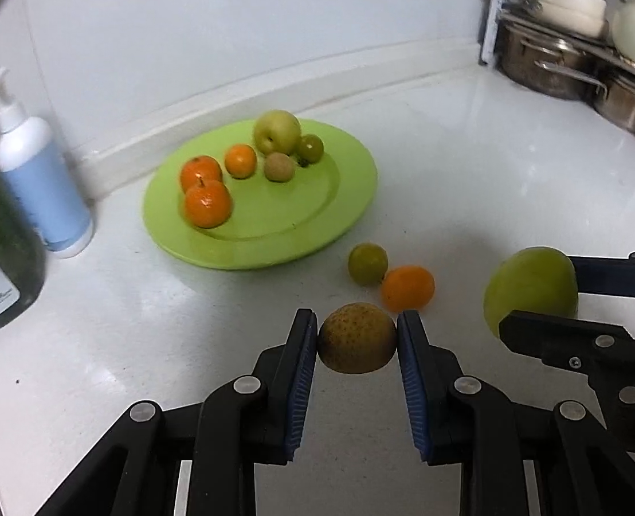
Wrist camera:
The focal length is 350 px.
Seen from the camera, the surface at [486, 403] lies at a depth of 0.069m.
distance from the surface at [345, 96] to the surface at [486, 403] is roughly 0.475m
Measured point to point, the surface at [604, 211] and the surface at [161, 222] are 0.451m apart.
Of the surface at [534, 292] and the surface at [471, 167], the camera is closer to the surface at [534, 292].
